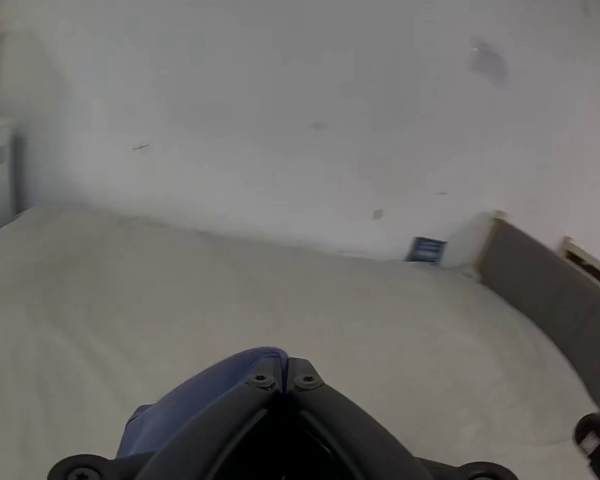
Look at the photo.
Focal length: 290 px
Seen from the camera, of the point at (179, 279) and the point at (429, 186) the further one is the point at (429, 186).
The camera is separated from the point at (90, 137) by 91.6 cm.
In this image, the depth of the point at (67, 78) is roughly 80.0 cm.
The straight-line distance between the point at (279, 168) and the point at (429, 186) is 63.8 cm.
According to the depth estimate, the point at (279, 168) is 106.7 cm from the camera.
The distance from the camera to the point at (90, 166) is 96.1 cm.
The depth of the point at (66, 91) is 82.0 cm.
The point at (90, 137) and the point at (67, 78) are 28.2 cm apart.
